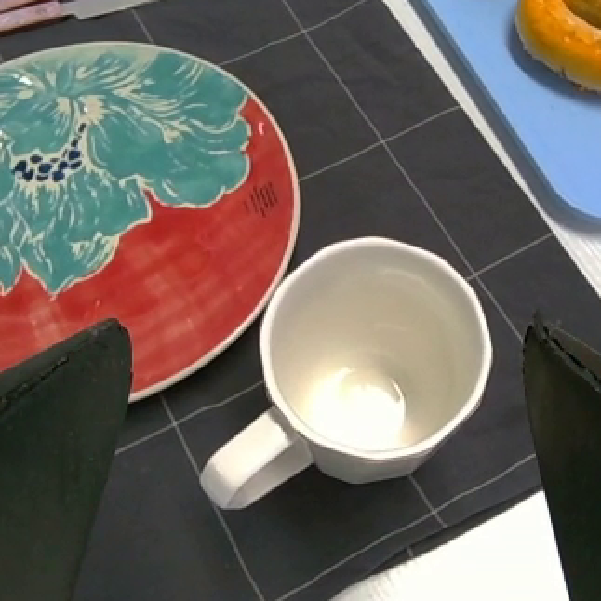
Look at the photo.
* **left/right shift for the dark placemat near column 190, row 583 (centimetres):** left 7
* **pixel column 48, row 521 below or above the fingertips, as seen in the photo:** below
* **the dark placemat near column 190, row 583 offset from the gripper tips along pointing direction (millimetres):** 10
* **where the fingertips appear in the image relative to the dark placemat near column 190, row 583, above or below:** above
